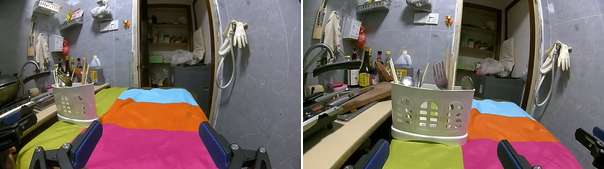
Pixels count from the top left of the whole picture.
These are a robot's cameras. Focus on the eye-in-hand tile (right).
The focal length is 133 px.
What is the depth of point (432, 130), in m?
0.281
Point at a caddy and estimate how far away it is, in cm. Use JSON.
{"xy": [432, 117], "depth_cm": 27.3}
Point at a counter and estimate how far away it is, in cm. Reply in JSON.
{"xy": [332, 143], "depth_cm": 20.6}
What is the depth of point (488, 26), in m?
1.912
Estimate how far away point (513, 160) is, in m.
0.078
